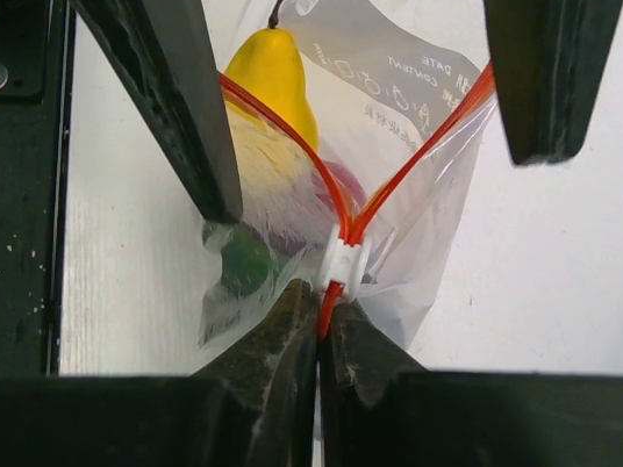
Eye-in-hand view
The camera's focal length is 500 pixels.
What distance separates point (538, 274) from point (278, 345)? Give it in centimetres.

38.7 cm.

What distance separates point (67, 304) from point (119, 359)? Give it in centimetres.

4.9 cm.

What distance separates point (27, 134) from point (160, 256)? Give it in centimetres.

12.8 cm.

